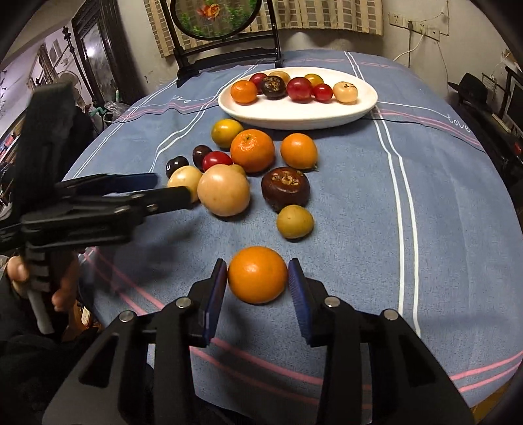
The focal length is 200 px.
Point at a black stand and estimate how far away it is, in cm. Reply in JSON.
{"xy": [188, 70], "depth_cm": 55.3}
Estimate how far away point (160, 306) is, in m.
0.131
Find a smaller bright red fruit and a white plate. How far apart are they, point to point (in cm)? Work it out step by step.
Smaller bright red fruit: at (216, 157), depth ≈ 19.6 cm
White plate: at (280, 120), depth ≈ 20.5 cm
Difference in the image plane ≈ 8.1 cm
Depth difference = 20.5 − 19.6 = 0.9 cm
Straight-line distance = √(difference in the image plane² + depth difference²) = √(8.1² + 0.9²) = 8.1 cm
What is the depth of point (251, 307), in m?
0.125
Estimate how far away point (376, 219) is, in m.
0.148
